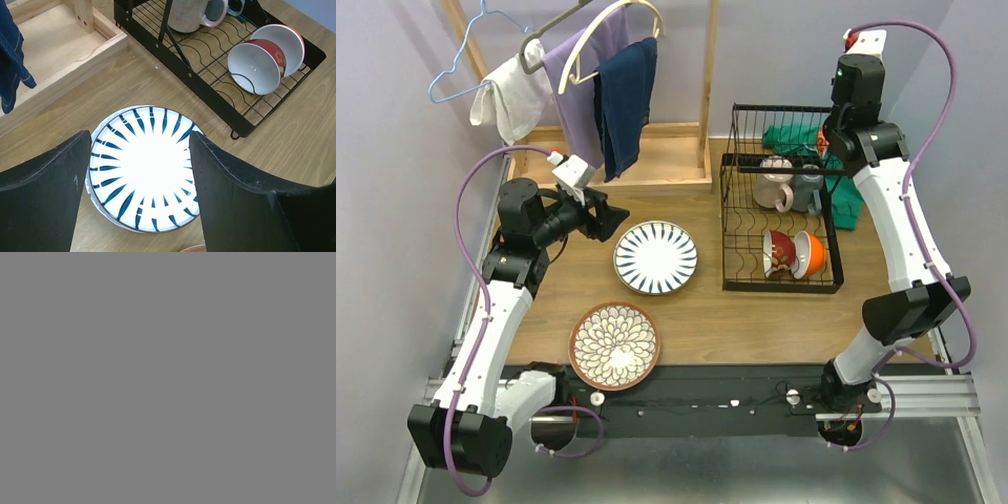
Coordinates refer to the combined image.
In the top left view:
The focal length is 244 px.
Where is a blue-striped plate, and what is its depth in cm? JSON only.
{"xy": [145, 168], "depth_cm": 39.0}
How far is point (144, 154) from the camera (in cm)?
40.2
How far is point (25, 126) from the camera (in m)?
0.44
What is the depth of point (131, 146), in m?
0.41
